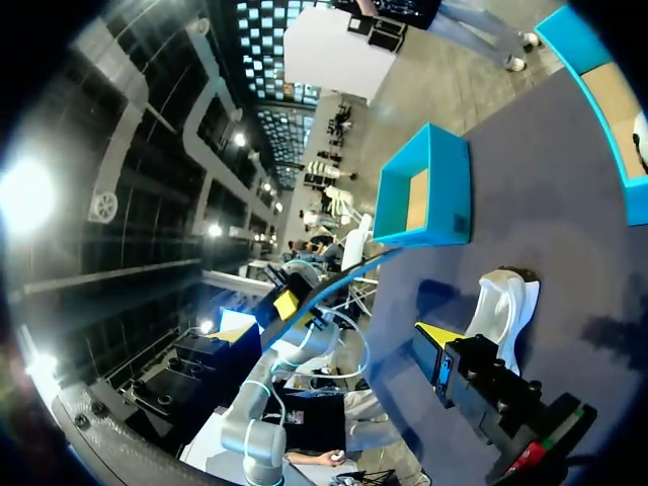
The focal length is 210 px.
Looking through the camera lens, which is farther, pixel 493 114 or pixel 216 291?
pixel 216 291

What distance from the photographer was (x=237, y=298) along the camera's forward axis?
21.225ft

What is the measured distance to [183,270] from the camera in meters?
5.029

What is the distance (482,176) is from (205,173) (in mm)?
6548

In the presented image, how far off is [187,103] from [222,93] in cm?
140.4

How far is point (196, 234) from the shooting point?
537.1 cm

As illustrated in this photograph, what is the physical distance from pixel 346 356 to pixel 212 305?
201.43 inches

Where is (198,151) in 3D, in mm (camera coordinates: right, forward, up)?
(-3734, 4407, 2627)

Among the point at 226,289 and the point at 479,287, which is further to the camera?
the point at 226,289

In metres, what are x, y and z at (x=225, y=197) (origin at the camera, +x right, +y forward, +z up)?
(-3.769, 6.303, 1.711)

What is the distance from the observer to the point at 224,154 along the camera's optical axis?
5557 mm

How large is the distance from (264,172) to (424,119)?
6833 mm

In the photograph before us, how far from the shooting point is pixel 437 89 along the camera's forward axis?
6.140 ft

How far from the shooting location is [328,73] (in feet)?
13.899

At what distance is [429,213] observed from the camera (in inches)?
17.16

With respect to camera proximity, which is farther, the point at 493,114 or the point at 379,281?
the point at 379,281

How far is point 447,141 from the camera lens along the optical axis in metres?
0.459
